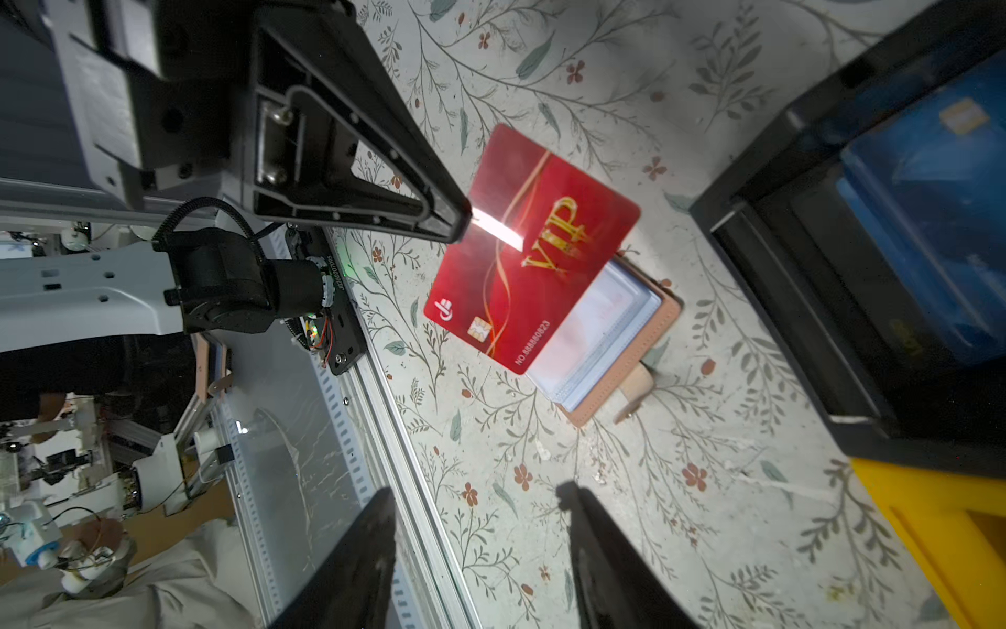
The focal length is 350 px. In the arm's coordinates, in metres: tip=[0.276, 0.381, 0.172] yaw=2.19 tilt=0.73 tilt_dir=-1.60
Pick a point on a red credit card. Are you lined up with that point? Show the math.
Red credit card: at (550, 228)
Where the gripper would land, going straight down: (634, 384)
Gap right in the picture: about -0.002 m
Gap up in the picture: about 0.075 m
Picture right, in the arm's axes = (cos(yaw), sin(yaw)) = (cos(2.19), sin(2.19)) = (-0.580, 0.814)
Picture up, in the arm's axes = (-sin(yaw), cos(yaw)) = (-0.814, -0.580)
Move = gap right * picture right + gap up * picture up = -0.002 * (-0.580, 0.814) + 0.075 * (-0.814, -0.580) = (-0.060, -0.045) m
New position = tip + move = (0.276, 0.381) + (-0.060, -0.045) = (0.216, 0.336) m
Distance to move = sqrt((-0.060)^2 + (-0.045)^2) = 0.075 m
Lined up (within 0.02 m)? 0.075 >= 0.02, so no
